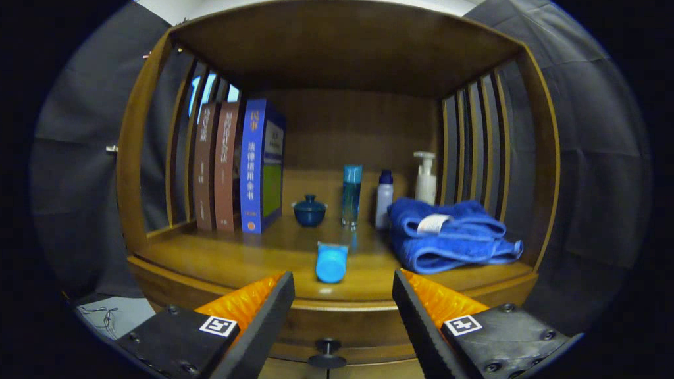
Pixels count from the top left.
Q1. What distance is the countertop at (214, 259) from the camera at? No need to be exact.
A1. 0.23 meters

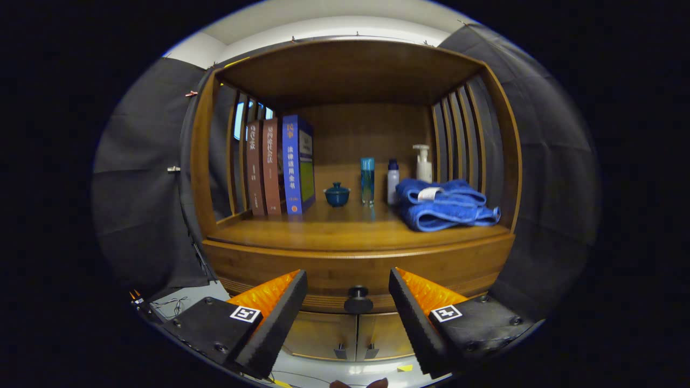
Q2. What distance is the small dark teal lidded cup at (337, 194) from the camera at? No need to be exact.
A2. 0.44 meters

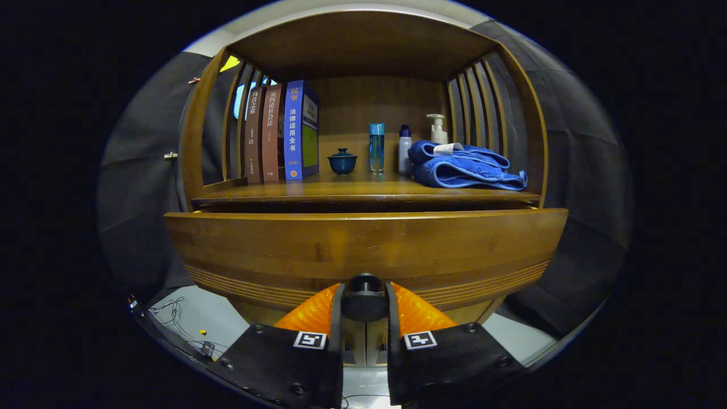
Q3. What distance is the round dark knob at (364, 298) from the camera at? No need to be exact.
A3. 0.12 meters

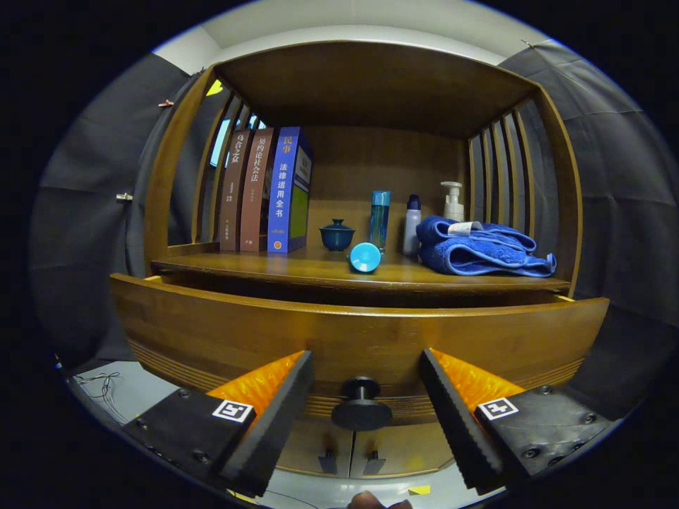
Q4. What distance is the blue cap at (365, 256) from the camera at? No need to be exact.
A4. 0.23 meters

